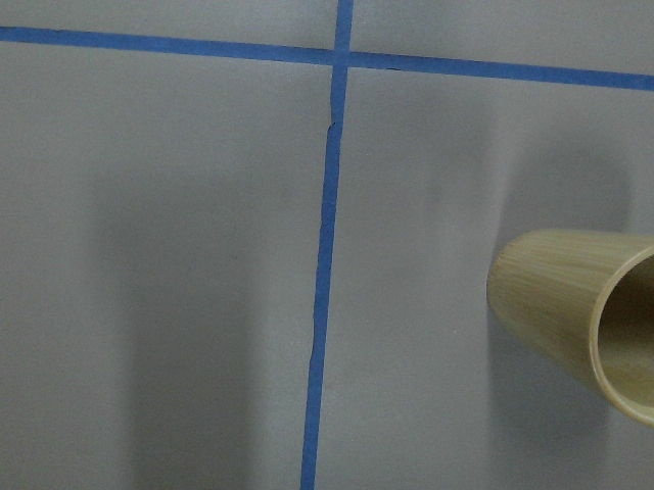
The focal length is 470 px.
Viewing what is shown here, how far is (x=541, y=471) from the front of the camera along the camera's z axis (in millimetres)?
338

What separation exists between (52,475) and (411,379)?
26.5 centimetres

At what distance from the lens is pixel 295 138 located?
0.319m

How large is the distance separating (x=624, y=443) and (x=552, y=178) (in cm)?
19.8

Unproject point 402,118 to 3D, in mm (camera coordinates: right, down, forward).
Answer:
(50, -84, 318)

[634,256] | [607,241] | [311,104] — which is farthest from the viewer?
[311,104]

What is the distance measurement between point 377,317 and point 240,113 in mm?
168

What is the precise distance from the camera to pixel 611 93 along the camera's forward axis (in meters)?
0.318

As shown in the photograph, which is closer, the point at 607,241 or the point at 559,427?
the point at 607,241

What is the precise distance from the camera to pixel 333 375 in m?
0.332

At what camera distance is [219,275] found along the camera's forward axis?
0.325 m

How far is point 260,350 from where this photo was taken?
0.330 meters

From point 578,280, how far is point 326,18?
0.735 ft

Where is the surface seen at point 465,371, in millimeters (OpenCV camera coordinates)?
(96, 90, 332)

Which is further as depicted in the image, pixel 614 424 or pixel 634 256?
pixel 614 424

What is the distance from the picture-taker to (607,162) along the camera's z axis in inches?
12.64

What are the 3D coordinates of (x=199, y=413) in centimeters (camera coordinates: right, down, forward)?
(-9.1, 12.0, 33.3)

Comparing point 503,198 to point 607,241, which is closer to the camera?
point 607,241

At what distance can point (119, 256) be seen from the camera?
32.4 cm

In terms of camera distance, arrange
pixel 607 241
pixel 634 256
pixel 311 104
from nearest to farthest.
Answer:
pixel 634 256
pixel 607 241
pixel 311 104

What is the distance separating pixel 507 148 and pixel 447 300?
4.38 inches

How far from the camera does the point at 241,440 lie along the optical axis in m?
0.335

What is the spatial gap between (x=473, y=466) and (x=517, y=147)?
226mm
